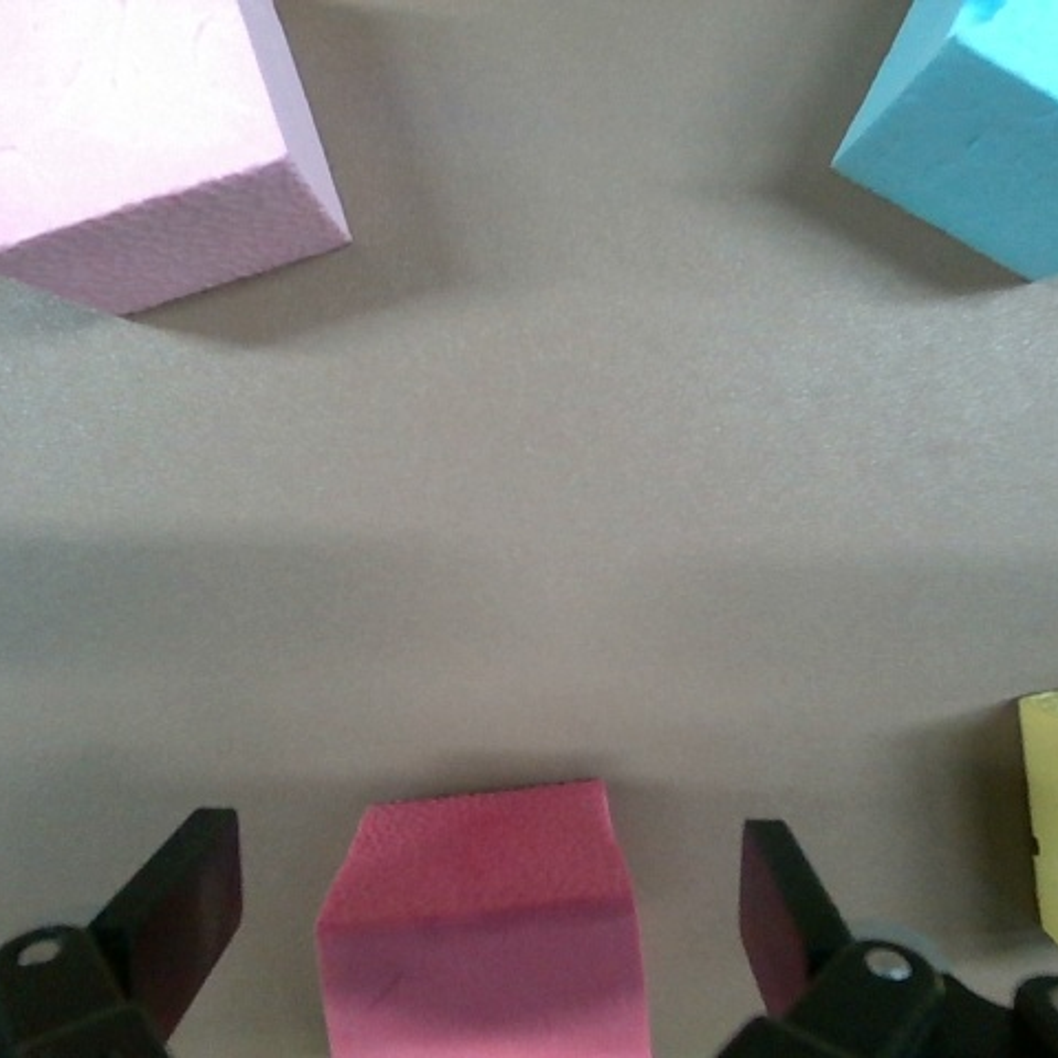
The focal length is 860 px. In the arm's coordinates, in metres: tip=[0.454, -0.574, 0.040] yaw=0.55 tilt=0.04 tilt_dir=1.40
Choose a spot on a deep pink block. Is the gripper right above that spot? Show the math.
Deep pink block: at (474, 913)
Going straight down, the gripper lands at: (491, 861)
Gap right in the image ≈ -0.002 m
Gap up in the image ≈ -0.003 m
Image right, in the arm's axes = (cos(yaw), sin(yaw)) = (cos(0.55), sin(0.55)) = (0.853, 0.523)
Image up, in the arm's axes = (-sin(yaw), cos(yaw)) = (-0.523, 0.853)
Move = gap right × image right + gap up × image up = -0.002 × (0.853, 0.523) + (-0.003) × (-0.523, 0.853) = (0.000, -0.004) m
New position = tip + move = (0.454, -0.574) + (0.000, -0.004) = (0.454, -0.578) m
Distance to move = √(0.000² + (-0.004)²) = 0.004 m
Lined up (within 0.02 m)? 0.004 < 0.02, so yes
